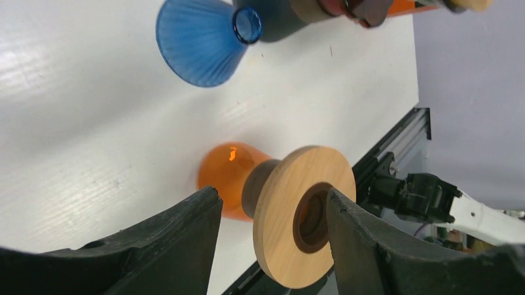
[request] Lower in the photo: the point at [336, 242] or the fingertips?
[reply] In the photo, the point at [336, 242] appears lower than the fingertips.
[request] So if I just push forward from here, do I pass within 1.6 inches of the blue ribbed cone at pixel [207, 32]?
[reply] No.
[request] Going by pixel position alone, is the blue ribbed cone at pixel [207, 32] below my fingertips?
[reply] No.
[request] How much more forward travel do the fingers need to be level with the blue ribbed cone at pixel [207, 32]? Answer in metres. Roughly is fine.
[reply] The gripper's remaining advance to be level with the blue ribbed cone at pixel [207, 32] is 0.20 metres.
